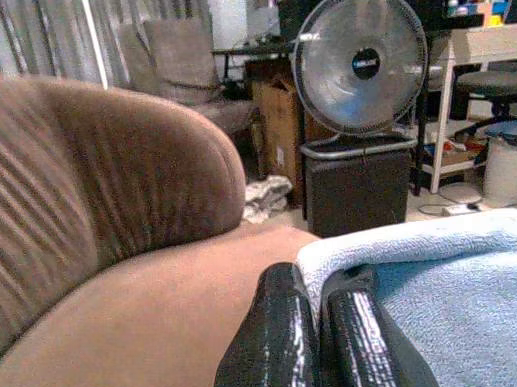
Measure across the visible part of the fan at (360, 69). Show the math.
True size: about 43.5 cm
Endpoints: (293, 69), (425, 69)
Size in pixels = 425 - 293 = 132 px
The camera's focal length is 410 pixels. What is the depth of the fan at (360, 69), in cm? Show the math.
Depth = focal length * true size / size in pixels = 410 * 43.5 / 132 = 135.1 cm
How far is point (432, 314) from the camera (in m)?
0.096
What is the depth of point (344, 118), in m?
1.359
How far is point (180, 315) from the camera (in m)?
0.536
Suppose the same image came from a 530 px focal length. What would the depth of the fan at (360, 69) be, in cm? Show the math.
Depth = focal length * true size / size in pixels = 530 * 43.5 / 132 = 174.7 cm
